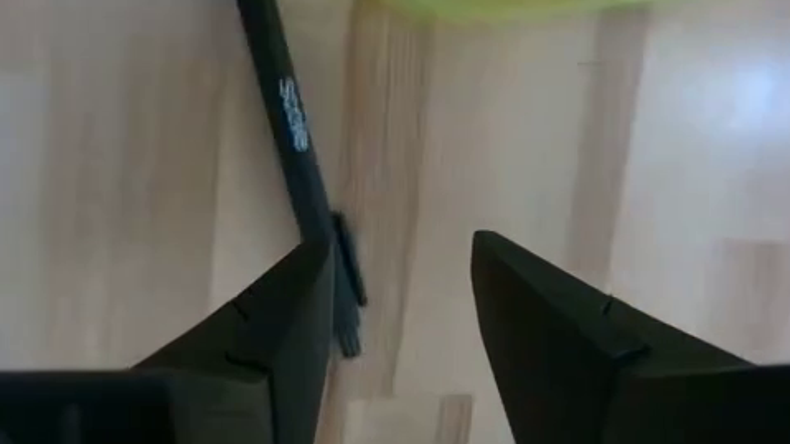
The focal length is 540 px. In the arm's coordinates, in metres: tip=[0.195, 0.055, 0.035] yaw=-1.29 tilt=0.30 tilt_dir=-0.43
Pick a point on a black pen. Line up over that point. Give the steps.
Black pen: at (277, 89)
Going straight down, the gripper lands at: (367, 211)
Gap right in the image: about -0.026 m
Gap up in the image: about 0.036 m
Image right, in the arm's axes = (cos(yaw), sin(yaw)) = (cos(-1.29), sin(-1.29)) = (0.277, -0.961)
Image up, in the arm's axes = (-sin(yaw), cos(yaw)) = (0.961, 0.277)
Move = gap right * image right + gap up * image up = -0.026 * (0.277, -0.961) + 0.036 * (0.961, 0.277) = (0.027, 0.035) m
Goal = tip + move = (0.195, 0.055) + (0.027, 0.035) = (0.222, 0.090) m
Distance to move = sqrt(0.027^2 + 0.035^2) = 0.044 m
Lined up before moving (within 0.02 m)? 0.044 >= 0.02, so no
